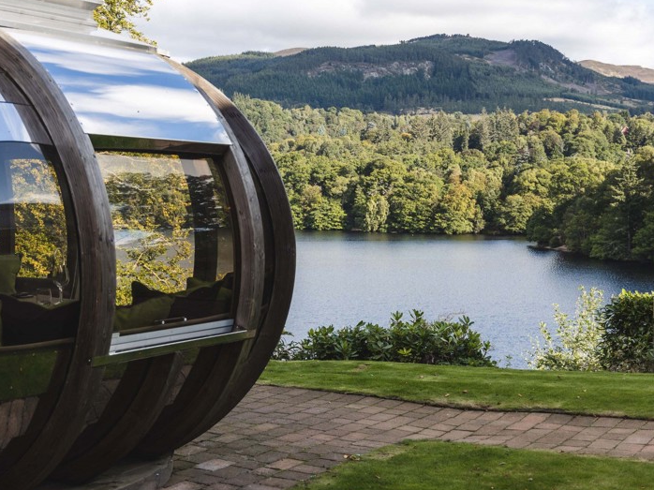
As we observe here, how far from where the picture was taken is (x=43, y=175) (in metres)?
4.23

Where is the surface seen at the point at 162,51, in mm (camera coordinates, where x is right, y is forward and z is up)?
(-1062, 5528, 1252)

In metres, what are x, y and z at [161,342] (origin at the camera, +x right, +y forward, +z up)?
(-0.90, 4.69, -0.53)

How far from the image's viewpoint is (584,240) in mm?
57802

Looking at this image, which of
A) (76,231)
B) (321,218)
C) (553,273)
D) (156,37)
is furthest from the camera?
(321,218)

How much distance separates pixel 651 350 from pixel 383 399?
18.9 feet

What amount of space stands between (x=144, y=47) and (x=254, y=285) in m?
1.61

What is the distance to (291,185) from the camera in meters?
78.8

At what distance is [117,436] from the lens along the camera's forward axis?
4.95m

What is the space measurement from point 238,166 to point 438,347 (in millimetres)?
6721

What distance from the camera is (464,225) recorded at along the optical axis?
78176 millimetres

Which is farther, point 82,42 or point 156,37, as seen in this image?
point 156,37

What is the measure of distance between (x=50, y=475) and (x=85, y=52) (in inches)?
96.9

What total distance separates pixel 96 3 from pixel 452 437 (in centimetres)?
407

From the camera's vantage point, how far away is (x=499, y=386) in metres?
8.19

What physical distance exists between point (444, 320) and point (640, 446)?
6129 mm

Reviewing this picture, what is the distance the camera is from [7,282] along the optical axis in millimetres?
4220

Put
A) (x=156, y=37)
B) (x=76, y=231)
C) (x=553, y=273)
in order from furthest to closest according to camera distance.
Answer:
(x=553, y=273), (x=156, y=37), (x=76, y=231)

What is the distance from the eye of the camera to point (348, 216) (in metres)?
78.5

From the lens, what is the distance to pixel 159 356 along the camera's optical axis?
483 cm

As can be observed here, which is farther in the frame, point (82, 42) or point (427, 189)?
point (427, 189)

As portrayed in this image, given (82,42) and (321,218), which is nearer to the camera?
(82,42)

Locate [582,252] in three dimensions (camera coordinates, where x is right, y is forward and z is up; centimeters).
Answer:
(1732, 5809, -51)
